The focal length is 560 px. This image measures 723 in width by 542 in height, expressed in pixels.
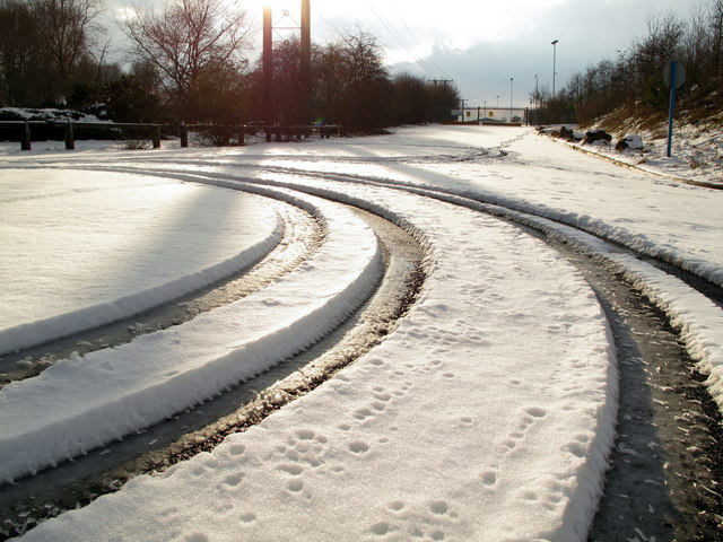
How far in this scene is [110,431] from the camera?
2.03 meters

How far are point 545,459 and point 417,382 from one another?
2.15ft

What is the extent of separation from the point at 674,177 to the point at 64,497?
1179 centimetres

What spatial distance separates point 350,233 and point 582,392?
3265 millimetres

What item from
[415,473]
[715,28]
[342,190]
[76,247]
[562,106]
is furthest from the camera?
[562,106]

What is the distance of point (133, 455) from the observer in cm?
191

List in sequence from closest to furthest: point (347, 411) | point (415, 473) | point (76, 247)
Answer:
1. point (415, 473)
2. point (347, 411)
3. point (76, 247)

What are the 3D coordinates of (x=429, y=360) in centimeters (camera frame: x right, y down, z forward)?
(32, 41, 259)

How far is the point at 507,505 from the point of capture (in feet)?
5.33

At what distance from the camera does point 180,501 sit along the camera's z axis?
161cm

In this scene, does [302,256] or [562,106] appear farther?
[562,106]

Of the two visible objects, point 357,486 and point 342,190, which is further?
point 342,190

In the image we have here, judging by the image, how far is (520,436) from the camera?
6.53 feet

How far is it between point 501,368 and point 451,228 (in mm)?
3276

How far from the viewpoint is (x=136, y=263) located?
12.7ft

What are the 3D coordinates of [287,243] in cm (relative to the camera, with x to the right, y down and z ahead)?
(-65, -24, 493)

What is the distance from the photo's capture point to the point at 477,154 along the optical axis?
17000 millimetres

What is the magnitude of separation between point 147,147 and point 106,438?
61.0ft

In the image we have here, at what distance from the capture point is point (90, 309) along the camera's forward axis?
118 inches

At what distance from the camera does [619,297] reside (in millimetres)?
3742

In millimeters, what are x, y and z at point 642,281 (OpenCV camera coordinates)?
(1994, 76, 3988)

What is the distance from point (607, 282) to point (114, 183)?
6589 mm

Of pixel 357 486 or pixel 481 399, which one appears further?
pixel 481 399
